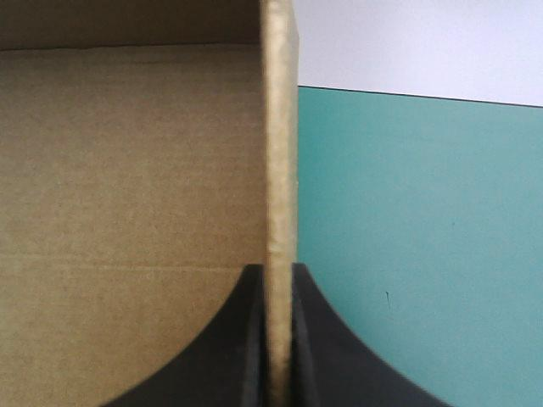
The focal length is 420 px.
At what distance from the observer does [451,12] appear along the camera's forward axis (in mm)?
472

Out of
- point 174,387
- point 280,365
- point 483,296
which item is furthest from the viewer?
point 483,296

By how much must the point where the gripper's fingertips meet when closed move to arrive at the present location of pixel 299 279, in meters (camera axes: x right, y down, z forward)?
(0.006, -0.008, -0.016)

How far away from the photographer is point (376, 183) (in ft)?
1.346

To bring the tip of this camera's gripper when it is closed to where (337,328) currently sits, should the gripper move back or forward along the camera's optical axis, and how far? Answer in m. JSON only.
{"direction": "back", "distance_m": 0.037}

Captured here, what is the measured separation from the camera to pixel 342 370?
70 mm

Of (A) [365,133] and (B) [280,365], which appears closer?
(B) [280,365]

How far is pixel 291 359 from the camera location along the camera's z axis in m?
0.090

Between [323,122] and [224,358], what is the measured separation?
0.399 meters

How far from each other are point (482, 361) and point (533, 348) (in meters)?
0.039

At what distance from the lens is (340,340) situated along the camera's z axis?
3.16 inches

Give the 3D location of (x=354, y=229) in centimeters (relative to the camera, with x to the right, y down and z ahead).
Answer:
(7.9, 4.3, 39.6)

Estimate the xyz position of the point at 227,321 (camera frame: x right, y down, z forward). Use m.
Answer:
(-0.009, 0.028, 0.086)

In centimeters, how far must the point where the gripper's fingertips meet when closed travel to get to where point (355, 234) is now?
28.3

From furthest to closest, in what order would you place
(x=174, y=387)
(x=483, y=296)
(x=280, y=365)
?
(x=483, y=296) → (x=280, y=365) → (x=174, y=387)

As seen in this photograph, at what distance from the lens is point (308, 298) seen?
0.097m

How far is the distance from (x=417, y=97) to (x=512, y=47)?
110mm

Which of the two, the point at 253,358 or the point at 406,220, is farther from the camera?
the point at 406,220

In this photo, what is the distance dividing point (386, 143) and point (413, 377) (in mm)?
215

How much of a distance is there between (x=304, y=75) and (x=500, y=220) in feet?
0.839

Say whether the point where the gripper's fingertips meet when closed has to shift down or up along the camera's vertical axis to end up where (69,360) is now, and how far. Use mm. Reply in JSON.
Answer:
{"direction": "down", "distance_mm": 42}

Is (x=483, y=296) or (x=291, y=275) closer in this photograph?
(x=291, y=275)

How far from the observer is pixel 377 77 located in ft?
1.518

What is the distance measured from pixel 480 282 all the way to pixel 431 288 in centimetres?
3.9

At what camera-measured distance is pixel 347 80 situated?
47.0 cm

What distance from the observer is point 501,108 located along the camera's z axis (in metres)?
0.414

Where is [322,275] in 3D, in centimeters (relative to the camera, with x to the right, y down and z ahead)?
(4.8, 8.5, 38.5)
